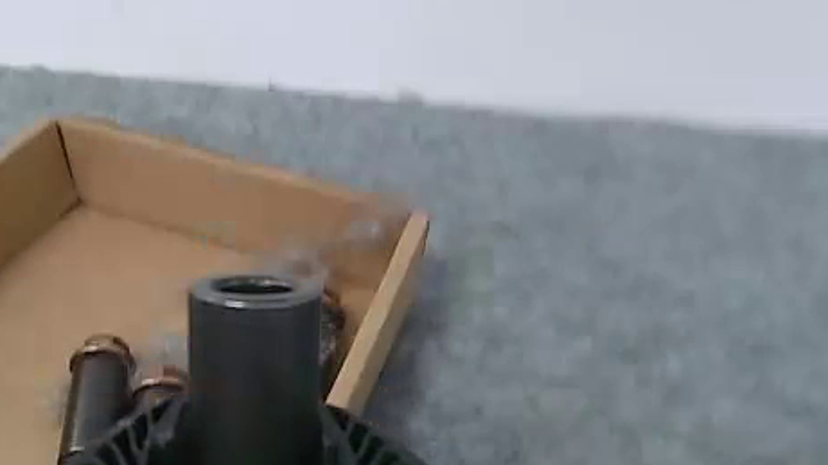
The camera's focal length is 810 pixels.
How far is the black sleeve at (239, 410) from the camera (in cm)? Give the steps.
Physical size ~ 2.0 cm
Edges: (186, 409), (320, 412)
Size in pixels = sqrt((320 - 186)**2 + (412 - 409)**2) = 134 px
Depth = focal length * physical size / size in pixels = 810 * 2.0 / 134 = 12.1 cm
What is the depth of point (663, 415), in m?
0.26
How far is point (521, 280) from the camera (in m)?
0.30
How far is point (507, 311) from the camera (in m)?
0.29
